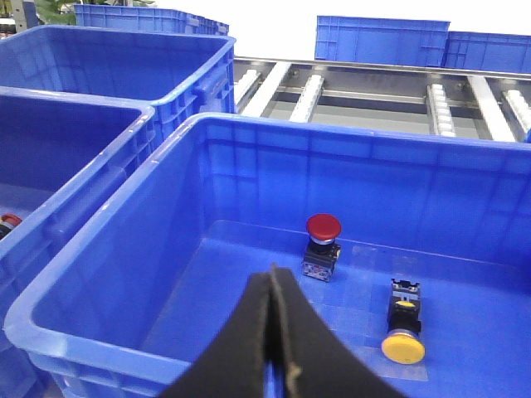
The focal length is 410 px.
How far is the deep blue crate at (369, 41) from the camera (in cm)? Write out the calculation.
Real size ~ 34.9 cm
Edge pixels: (316, 38), (445, 44)
Size in the image = sqrt((445 - 316)**2 + (44 - 38)**2) = 129 px
Depth = focal length * real size / size in the image = 410 * 34.9 / 129 = 110.9 cm
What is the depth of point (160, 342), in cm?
39.7
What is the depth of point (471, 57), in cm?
129.2
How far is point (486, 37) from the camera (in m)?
1.265
